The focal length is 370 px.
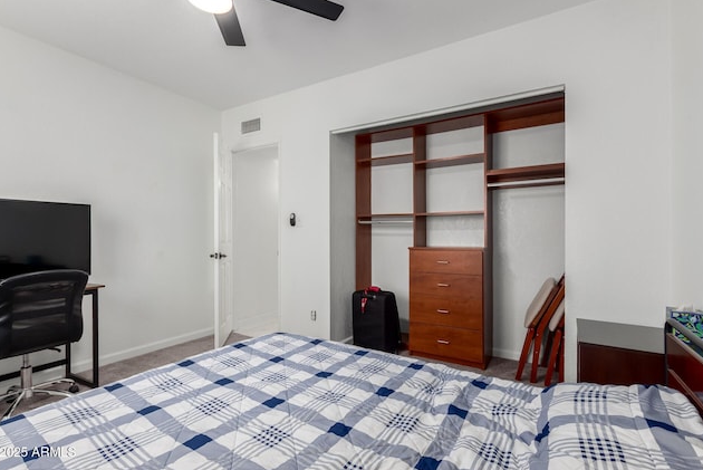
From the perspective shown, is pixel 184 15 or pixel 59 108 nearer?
pixel 184 15

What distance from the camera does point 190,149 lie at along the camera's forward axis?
4176mm

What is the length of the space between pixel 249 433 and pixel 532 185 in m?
2.97

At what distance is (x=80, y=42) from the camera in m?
2.99

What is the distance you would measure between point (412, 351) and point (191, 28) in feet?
10.5

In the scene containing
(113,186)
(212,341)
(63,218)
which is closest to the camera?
(63,218)

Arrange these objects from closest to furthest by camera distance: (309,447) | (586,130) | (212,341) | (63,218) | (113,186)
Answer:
(309,447)
(586,130)
(63,218)
(113,186)
(212,341)

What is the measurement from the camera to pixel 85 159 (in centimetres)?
327

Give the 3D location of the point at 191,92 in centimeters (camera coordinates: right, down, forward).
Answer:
(-170, -152, 399)

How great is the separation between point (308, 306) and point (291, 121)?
1.95m

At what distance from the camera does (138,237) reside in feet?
12.1

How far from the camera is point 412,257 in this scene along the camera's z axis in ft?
11.2

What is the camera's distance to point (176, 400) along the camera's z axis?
1.39m

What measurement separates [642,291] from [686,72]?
1.26m

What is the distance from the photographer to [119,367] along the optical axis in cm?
336

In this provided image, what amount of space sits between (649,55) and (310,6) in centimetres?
206

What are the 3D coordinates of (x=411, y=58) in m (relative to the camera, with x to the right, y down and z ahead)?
(0.52, -1.52, 3.22)

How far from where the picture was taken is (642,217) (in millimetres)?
2295

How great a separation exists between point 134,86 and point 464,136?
10.6 ft

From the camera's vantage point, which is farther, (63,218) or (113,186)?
(113,186)

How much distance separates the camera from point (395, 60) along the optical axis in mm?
3302

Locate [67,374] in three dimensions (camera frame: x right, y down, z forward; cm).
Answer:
(-229, 112, 302)

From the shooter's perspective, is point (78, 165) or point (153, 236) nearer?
point (78, 165)
